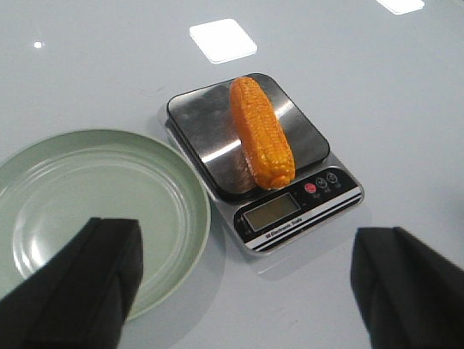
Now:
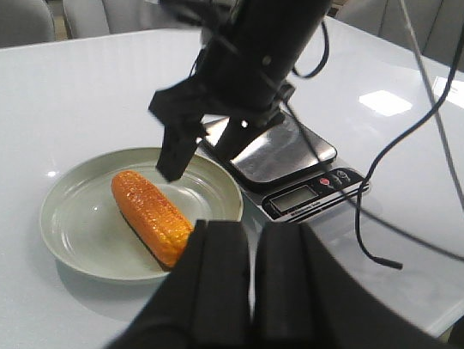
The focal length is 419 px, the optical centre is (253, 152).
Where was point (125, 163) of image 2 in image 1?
[74, 148]
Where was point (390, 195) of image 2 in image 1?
[383, 201]
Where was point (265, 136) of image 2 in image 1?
hidden
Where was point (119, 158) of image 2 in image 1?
[66, 142]
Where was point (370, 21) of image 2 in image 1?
out of view
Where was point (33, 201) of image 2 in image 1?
out of view
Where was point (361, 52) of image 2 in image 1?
out of view
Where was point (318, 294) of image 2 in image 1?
on the gripper
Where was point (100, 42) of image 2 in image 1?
out of view
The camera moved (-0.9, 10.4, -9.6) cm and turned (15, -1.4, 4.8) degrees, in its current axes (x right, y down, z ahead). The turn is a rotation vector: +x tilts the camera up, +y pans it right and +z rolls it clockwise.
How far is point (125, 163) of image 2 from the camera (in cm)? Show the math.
In image 1: (74, 148)
Lens distortion: small
Corrected for the turn = (74, 148) rotated by (-15, 1.4, -4.8) degrees = (85, 275)
Parallax in y = 275 - 163 = 112 px
Pixels from centre = 275 - 152 = 123 px
Depth = (focal length * move down - pixels from centre * move ahead) / parallax = (419 * 10.4 - 123 * (-9.6)) / 112 = (4357.6 - (-1180.8)) / 112 = 5538.4 / 112 = 49.4 cm
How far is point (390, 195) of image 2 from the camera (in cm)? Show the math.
In image 1: (383, 201)
Lens distortion: small
Corrected for the turn = (383, 201) rotated by (-15, 1.4, -4.8) degrees = (412, 307)
Parallax in y = 307 - 195 = 112 px
Pixels from centre = 307 - 152 = 155 px
Depth = (focal length * move down - pixels from centre * move ahead) / parallax = (419 * 10.4 - 155 * (-9.6)) / 112 = (4357.6 - (-1488)) / 112 = 5845.6 / 112 = 52.2 cm
